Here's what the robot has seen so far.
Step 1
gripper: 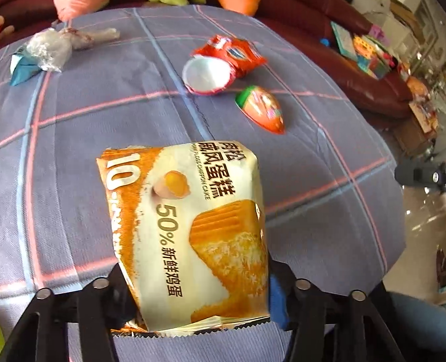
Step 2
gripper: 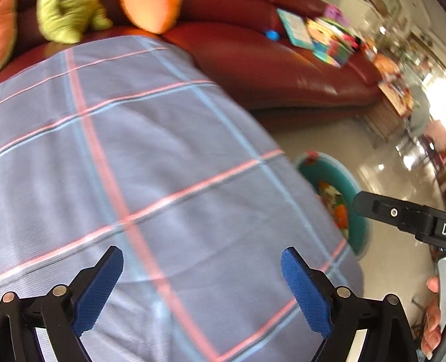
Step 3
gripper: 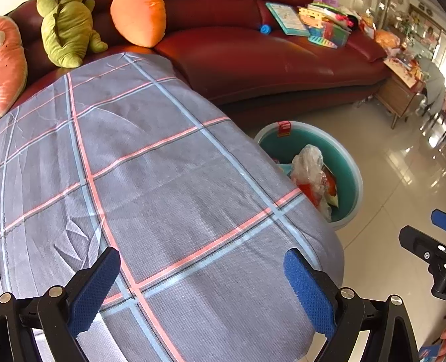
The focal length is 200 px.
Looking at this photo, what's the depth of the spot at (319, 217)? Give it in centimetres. 21.8 cm
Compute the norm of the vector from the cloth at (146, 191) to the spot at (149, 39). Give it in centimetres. 79.0 cm
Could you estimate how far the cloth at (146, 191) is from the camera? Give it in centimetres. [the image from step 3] 21.3 cm
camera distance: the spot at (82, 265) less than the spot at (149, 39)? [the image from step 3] yes
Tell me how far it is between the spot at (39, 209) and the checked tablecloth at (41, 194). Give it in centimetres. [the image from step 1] 1.3 cm
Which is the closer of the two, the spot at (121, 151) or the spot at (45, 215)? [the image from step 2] the spot at (45, 215)
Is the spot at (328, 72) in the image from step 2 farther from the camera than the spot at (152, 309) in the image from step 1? yes
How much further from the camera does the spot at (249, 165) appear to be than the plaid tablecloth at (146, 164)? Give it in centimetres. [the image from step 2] 3.9 cm
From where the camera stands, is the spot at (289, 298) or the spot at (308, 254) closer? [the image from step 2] the spot at (289, 298)
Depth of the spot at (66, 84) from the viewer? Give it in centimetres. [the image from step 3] 35.7 cm
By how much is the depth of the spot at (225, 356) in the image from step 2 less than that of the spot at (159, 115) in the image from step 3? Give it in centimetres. 16.4 cm
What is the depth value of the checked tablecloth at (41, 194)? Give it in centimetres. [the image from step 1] 11.1 cm
